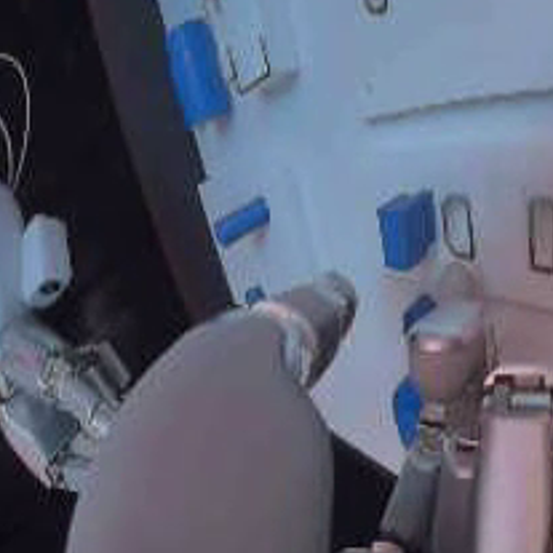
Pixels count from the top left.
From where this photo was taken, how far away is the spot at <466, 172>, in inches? Estimated at 5.1 in.
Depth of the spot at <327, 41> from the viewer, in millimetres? 166 mm, roughly.
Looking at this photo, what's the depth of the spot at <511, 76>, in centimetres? Close to 10.0 cm.
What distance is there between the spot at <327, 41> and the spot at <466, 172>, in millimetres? Looks like 86 mm.
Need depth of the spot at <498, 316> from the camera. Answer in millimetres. Estimated at 139 mm.
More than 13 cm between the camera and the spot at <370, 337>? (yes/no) Yes
